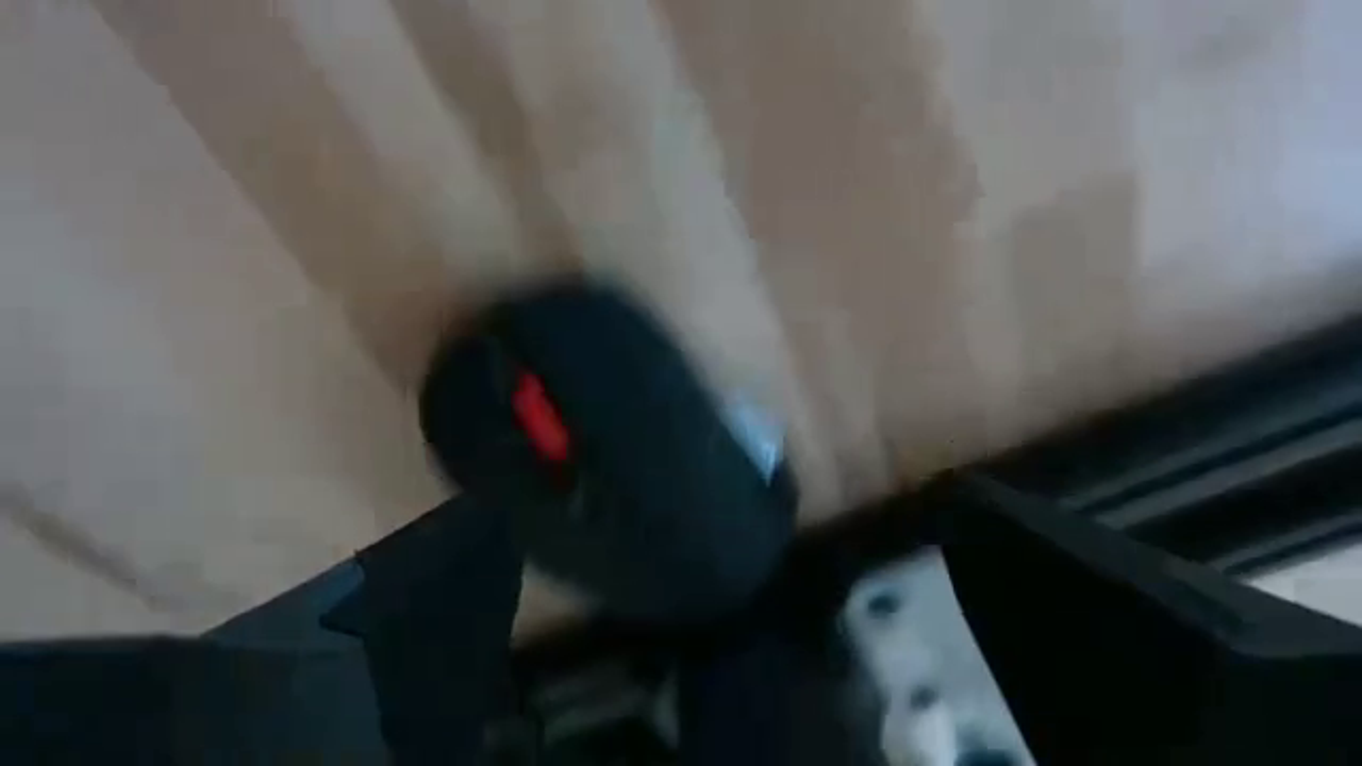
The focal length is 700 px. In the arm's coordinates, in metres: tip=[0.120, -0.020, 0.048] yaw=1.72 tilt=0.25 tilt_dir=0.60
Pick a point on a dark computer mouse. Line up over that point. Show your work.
Dark computer mouse: pixel (575, 422)
Where the gripper would land: (702, 329)
Error right in the picture ~ -0.028 m
Error up in the picture ~ -0.006 m
Picture right, in the arm's axes = (cos(yaw), sin(yaw)) = (cos(1.72), sin(1.72)) = (-0.149, 0.989)
Picture up, in the arm's axes = (-sin(yaw), cos(yaw)) = (-0.989, -0.149)
Move = error right * picture right + error up * picture up = -0.028 * (-0.149, 0.989) + (-0.006) * (-0.989, -0.149) = (0.010, -0.027) m
Goal = tip + move = (0.120, -0.020) + (0.010, -0.027) = (0.130, -0.047) m
Distance to move = sqrt(0.010**2 + (-0.027)**2) = 0.029 m
Lined up before moving (within 0.02 m)? 0.029 >= 0.02, so no
